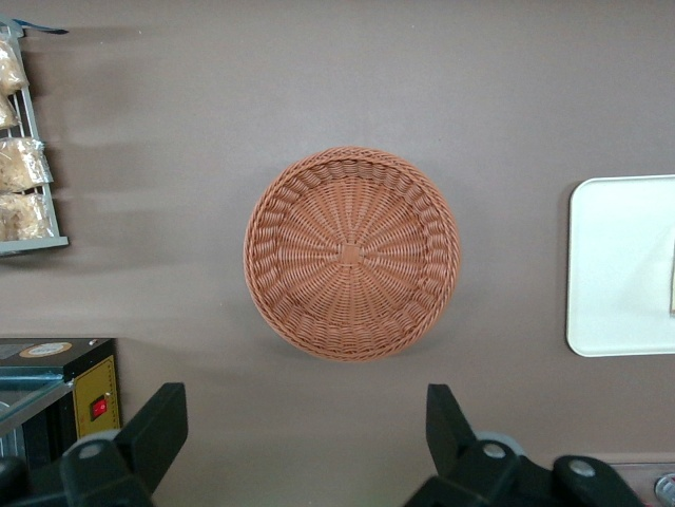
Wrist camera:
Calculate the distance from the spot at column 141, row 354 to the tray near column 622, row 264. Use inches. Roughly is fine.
approximately 29 inches

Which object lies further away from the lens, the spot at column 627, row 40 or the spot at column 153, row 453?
the spot at column 627, row 40

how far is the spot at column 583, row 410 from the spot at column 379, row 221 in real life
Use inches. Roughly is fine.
approximately 17 inches

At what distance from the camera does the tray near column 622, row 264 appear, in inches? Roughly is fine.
approximately 24 inches

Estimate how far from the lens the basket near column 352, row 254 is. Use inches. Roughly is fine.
approximately 23 inches

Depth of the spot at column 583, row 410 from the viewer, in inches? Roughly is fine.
approximately 25 inches

